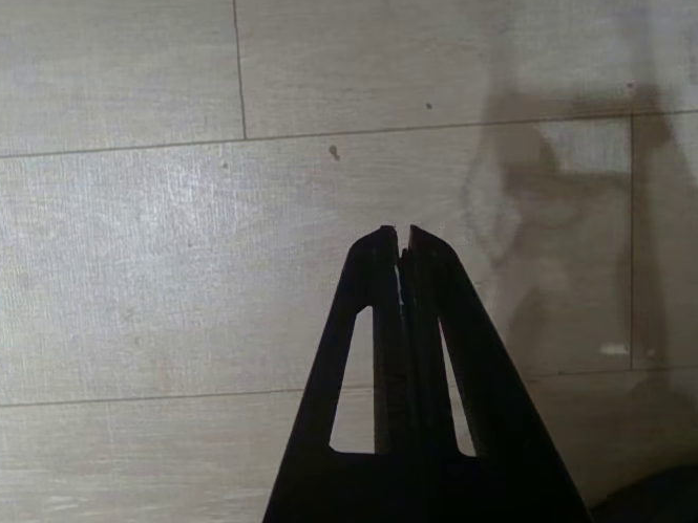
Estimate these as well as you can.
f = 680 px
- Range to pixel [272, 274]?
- around 521 mm
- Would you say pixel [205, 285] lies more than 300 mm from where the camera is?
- yes
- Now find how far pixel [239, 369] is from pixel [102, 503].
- around 164 mm
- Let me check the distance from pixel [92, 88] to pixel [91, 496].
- around 324 mm
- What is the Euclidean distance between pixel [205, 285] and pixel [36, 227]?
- around 136 mm
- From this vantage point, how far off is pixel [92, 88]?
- around 503 mm
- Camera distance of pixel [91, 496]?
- around 548 mm
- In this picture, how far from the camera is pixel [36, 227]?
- around 518 mm
